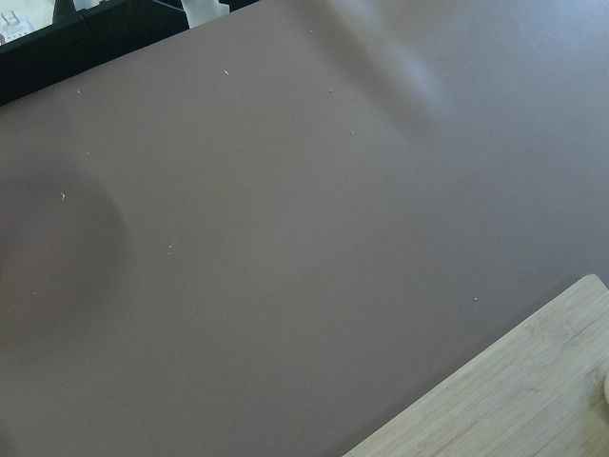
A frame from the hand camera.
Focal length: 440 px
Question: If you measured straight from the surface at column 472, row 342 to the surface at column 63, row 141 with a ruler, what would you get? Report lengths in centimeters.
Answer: Approx. 45.7 cm

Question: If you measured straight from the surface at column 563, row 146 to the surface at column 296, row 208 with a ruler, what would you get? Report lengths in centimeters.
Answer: Approx. 30.7 cm

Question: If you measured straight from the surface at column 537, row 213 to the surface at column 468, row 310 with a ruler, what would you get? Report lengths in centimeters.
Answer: Approx. 13.2 cm

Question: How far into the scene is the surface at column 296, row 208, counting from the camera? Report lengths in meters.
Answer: Approx. 0.449 m

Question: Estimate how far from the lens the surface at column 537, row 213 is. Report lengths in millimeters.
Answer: Approx. 461 mm

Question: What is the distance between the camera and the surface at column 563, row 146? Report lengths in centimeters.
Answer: Approx. 49.0 cm

